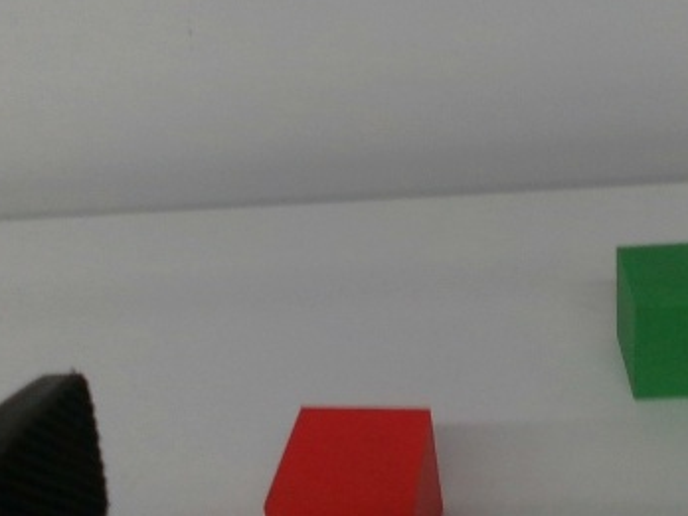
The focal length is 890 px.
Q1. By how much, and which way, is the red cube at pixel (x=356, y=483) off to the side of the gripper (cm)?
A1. Close to 1.6 centimeters to the left.

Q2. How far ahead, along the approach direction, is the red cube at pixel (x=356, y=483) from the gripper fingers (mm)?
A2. About 134 millimeters, forward only.

